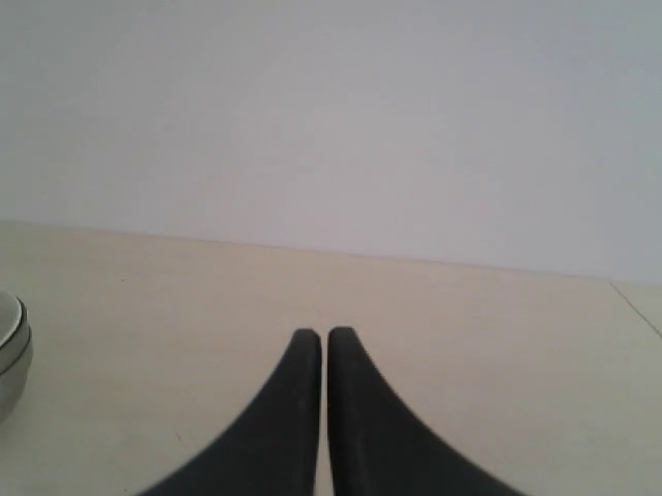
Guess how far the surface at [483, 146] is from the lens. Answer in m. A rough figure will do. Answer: 0.64 m.
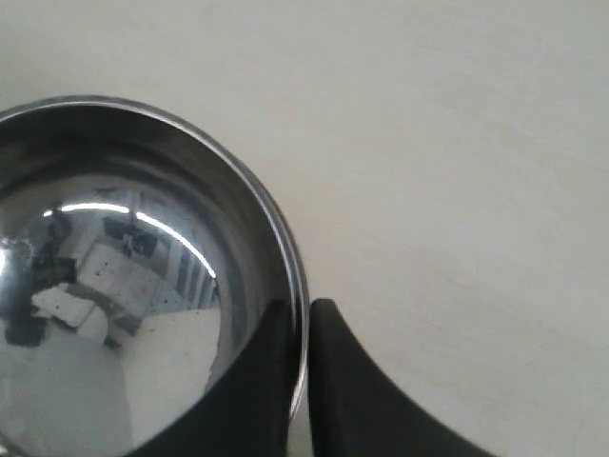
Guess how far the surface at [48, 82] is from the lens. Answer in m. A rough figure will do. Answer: 0.24 m.
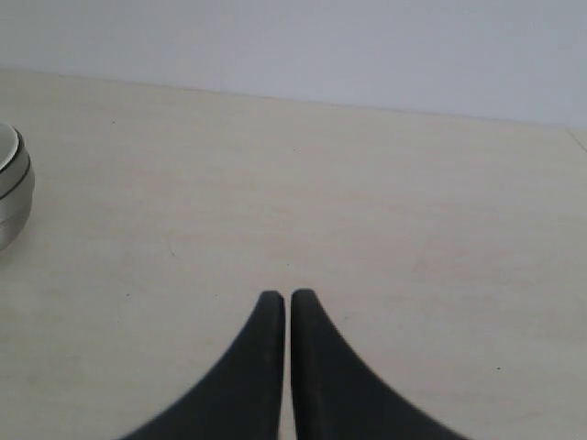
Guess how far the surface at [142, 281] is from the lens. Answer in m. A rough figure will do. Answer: 0.35 m.
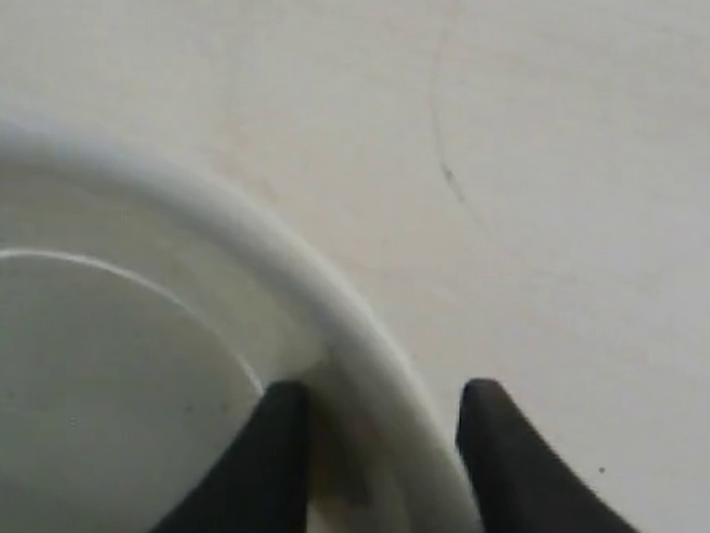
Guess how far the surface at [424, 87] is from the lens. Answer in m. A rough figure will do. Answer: 0.12 m.
